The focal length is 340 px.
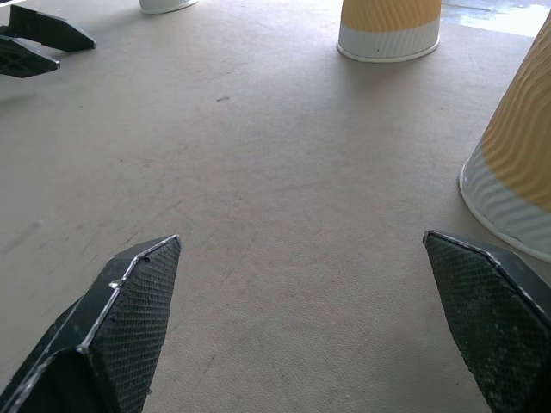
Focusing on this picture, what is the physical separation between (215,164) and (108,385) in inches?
4.89

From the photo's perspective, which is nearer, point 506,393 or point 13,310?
point 506,393

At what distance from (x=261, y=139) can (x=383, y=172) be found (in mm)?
66

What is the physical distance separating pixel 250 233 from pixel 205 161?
5.6 cm

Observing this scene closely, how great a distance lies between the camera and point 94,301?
0.210 feet

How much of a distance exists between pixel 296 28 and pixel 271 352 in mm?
259

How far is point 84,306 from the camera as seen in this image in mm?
63

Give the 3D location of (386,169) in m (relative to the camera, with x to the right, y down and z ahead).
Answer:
(0.052, -0.016, 0.152)

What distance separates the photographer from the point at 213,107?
8.30 inches

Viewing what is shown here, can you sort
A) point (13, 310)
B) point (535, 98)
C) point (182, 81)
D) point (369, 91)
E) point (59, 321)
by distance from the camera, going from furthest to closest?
point (182, 81) → point (369, 91) → point (13, 310) → point (535, 98) → point (59, 321)

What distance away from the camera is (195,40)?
294mm

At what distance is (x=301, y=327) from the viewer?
4.29 inches

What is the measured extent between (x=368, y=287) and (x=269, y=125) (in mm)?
109

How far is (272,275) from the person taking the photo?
12.4 cm

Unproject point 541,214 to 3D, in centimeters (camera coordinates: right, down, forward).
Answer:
(9.3, 0.3, 11.4)

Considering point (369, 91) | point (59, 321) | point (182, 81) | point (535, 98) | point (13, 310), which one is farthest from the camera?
point (182, 81)

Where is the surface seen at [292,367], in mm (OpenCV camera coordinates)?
(7, 48, 101)

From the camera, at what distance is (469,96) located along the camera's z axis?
7.10 inches

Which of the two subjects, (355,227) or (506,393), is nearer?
(506,393)

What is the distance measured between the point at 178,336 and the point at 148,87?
19.2 centimetres

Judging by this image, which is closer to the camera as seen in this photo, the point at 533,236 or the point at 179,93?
the point at 533,236

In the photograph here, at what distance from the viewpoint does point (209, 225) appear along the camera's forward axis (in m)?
0.145

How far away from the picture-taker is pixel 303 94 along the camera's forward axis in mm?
205
